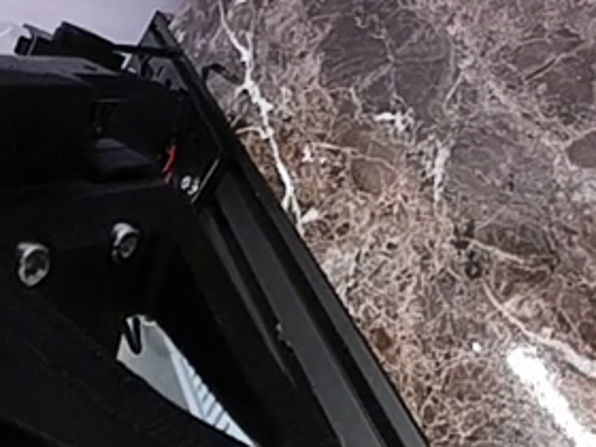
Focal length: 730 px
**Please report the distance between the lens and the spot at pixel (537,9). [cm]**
30.8 centimetres

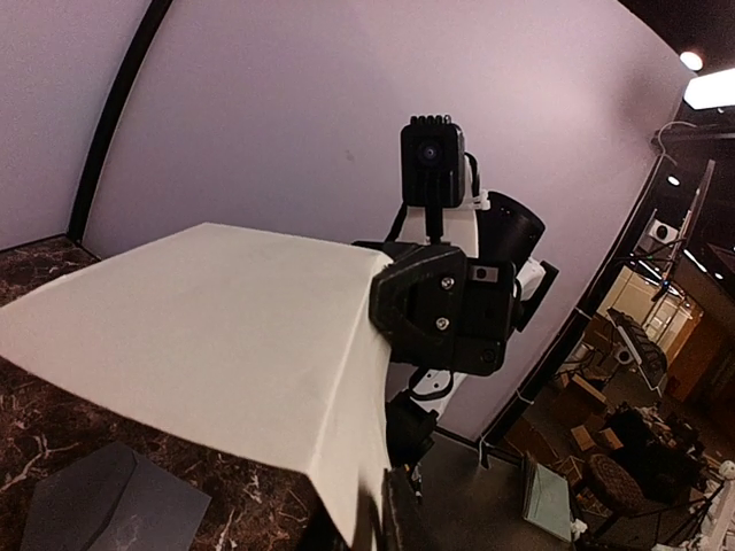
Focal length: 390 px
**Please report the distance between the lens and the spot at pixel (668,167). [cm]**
55.7 centimetres

